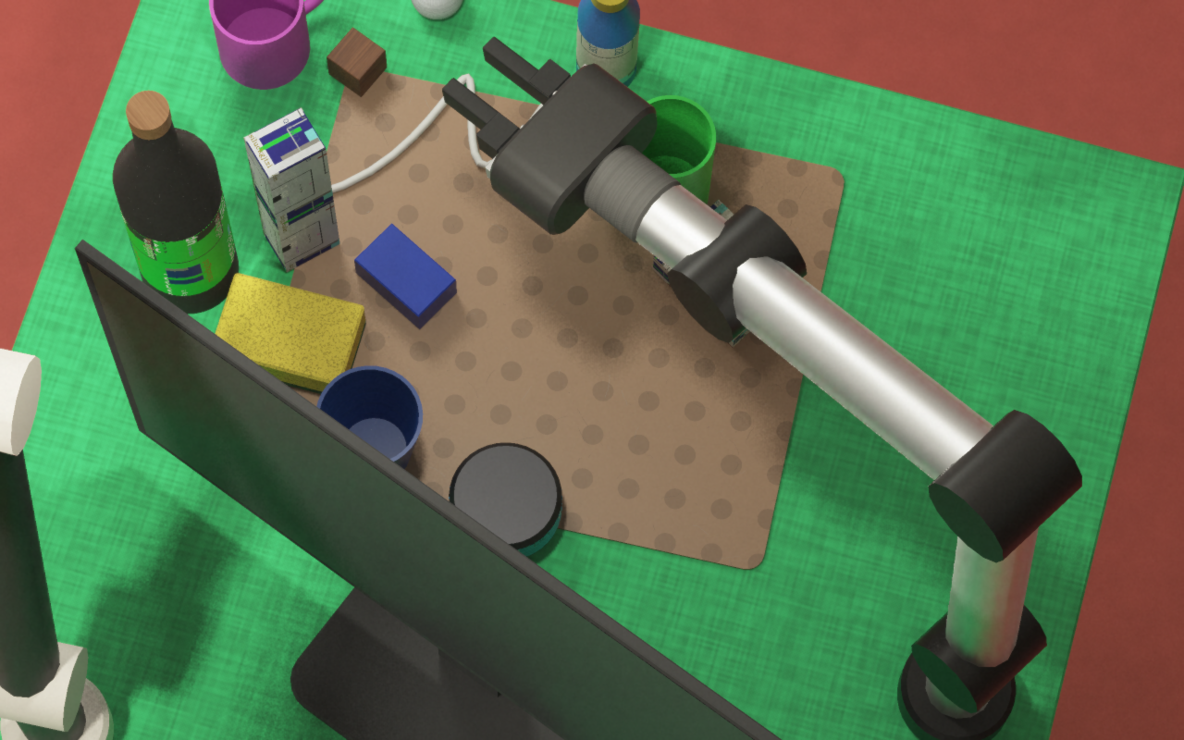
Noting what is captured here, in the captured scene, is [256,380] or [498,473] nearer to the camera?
[256,380]

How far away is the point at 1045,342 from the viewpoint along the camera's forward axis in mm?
2552

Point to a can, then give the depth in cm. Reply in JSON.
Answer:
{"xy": [510, 494], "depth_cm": 246.5}

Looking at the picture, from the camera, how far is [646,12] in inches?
139.27

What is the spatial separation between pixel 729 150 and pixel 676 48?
0.10 m

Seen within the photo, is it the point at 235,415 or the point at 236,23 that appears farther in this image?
the point at 236,23

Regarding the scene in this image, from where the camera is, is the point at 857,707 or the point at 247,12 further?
the point at 247,12

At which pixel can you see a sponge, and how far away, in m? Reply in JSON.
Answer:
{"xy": [291, 331], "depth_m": 2.505}

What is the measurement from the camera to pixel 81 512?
2.49 m

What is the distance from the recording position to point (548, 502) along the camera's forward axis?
8.081 feet

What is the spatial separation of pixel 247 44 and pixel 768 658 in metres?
0.62

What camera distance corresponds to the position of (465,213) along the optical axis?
101.48 inches

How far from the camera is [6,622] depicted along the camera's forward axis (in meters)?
2.16

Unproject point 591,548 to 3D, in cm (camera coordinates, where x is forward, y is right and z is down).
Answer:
(249.1, 0.0, 13.5)

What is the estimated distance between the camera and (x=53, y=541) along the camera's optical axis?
97.83 inches

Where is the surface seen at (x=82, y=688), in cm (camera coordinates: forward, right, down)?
(231.1, -35.7, 22.4)

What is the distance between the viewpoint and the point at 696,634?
8.102 ft

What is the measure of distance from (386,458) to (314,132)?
422 mm

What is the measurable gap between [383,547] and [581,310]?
39.3 cm
